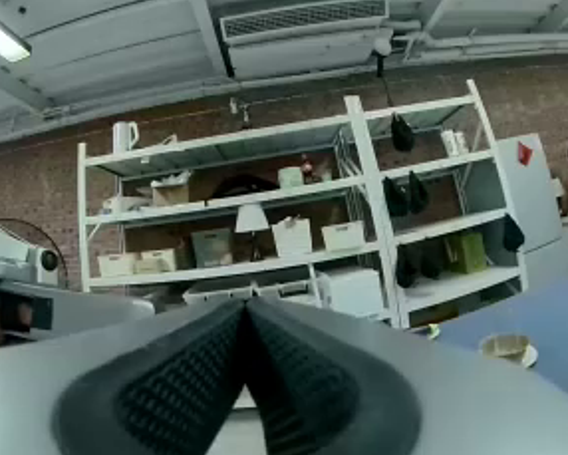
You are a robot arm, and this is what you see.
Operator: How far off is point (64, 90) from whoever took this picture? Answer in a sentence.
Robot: It's 2.29 m away.
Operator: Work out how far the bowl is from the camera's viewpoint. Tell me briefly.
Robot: 0.64 m from the camera.
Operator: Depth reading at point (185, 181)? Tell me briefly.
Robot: Somewhere near 1.82 m.
